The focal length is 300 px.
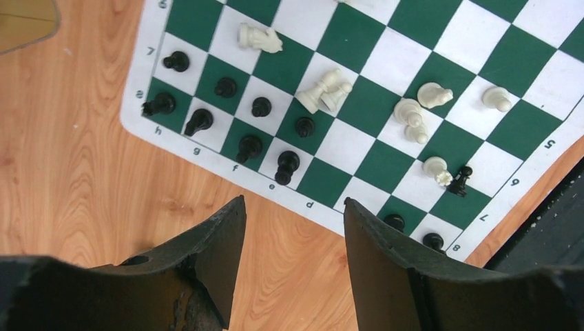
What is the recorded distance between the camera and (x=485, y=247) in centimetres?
26.6

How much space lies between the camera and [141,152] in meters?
0.270

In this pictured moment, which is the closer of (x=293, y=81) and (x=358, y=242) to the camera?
(x=358, y=242)

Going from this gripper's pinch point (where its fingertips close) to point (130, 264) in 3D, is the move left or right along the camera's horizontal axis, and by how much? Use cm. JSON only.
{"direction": "left", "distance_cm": 3.7}

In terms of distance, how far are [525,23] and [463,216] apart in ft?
0.496

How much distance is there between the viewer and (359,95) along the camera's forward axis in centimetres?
22.8

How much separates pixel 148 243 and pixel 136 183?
6.8 centimetres

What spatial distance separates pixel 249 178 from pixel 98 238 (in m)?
0.188

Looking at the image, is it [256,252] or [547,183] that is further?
[256,252]

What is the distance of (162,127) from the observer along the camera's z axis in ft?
0.843

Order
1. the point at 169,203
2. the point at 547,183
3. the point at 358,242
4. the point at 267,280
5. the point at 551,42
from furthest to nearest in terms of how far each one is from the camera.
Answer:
the point at 267,280
the point at 169,203
the point at 547,183
the point at 551,42
the point at 358,242

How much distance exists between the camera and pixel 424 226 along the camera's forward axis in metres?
0.263

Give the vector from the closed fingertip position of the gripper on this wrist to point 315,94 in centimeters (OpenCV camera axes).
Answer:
(1.5, -7.2, 7.1)

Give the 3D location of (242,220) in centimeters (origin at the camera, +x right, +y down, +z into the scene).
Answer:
(-2.5, 2.3, 13.5)

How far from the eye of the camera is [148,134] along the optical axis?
0.857 feet

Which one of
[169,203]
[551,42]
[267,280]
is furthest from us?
[267,280]

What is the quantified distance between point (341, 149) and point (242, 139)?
0.083m

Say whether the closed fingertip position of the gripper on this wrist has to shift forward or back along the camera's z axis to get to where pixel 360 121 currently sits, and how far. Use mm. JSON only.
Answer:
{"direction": "forward", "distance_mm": 86}

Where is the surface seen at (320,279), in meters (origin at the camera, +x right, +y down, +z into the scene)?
(0.024, 0.112, 0.301)

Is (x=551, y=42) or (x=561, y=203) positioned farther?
(x=561, y=203)

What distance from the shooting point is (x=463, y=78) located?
21.4cm

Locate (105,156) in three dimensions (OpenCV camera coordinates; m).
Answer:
(-0.180, -0.012, 0.276)

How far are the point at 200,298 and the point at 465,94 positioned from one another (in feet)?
0.735

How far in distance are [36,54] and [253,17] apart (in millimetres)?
189

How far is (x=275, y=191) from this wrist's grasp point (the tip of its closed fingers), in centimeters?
12.0

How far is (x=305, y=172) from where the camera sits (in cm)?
25.7

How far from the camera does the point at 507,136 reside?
22.6 centimetres
